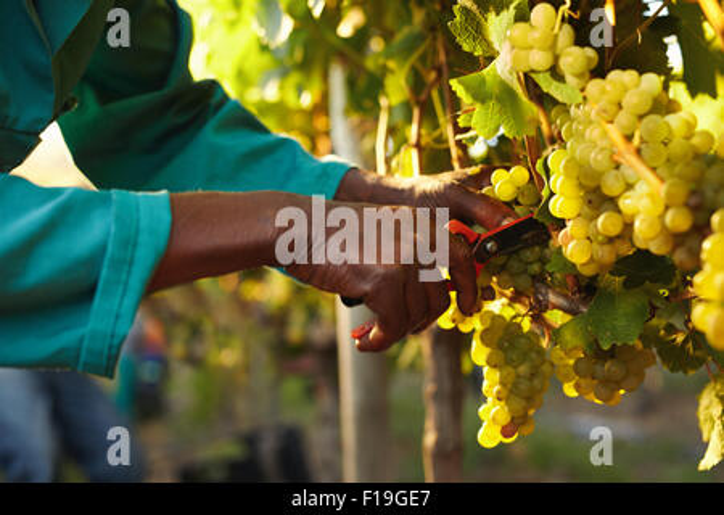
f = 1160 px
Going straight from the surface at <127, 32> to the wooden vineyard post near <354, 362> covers 30.0 inches.
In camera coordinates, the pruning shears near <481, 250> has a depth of 38.6 inches.
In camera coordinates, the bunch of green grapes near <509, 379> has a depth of 39.4 inches.
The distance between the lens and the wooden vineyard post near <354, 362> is 72.7 inches.
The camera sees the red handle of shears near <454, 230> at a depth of 39.6 inches.
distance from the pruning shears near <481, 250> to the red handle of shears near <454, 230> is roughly 1.5 inches
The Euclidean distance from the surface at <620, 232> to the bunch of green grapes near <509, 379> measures 7.8 inches.
